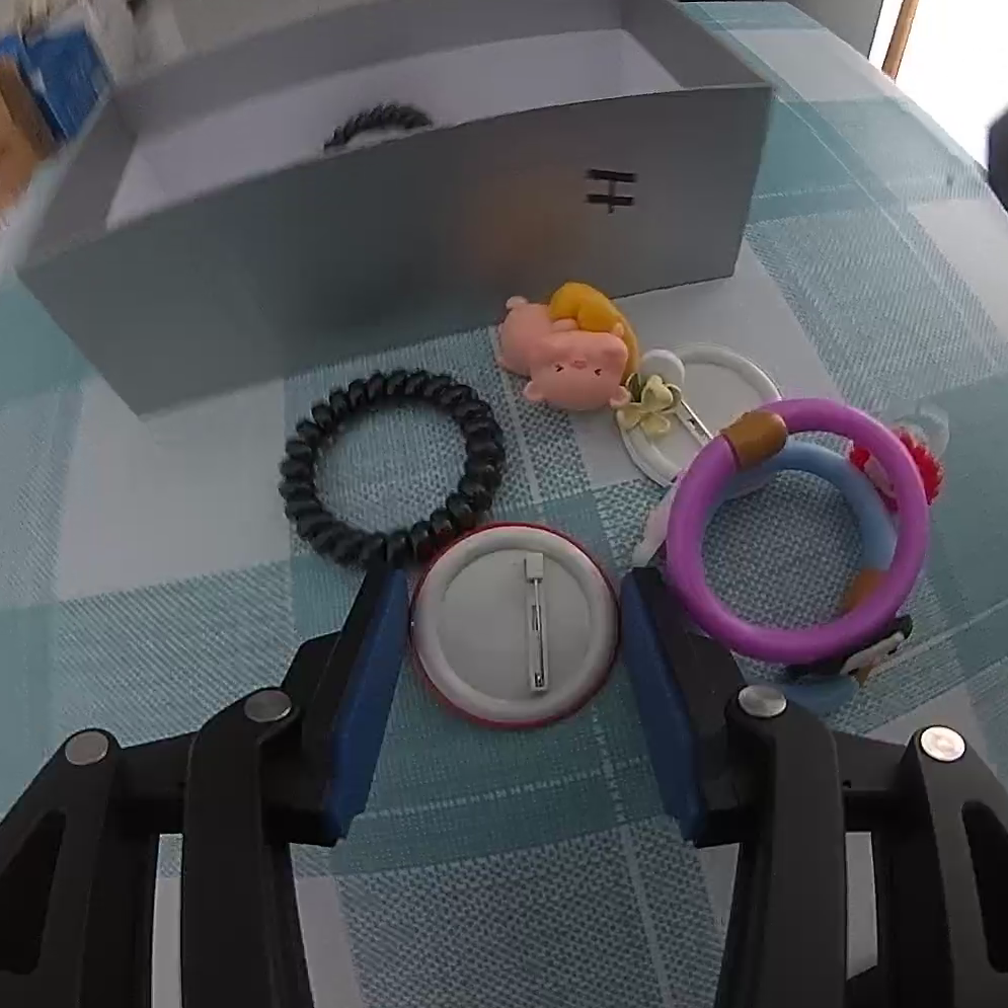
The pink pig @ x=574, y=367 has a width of 2.0 cm.
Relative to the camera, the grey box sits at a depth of 12.0 cm.
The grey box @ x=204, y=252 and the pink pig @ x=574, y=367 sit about 8.5 cm from each other.
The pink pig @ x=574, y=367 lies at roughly 13.3 cm from the camera.
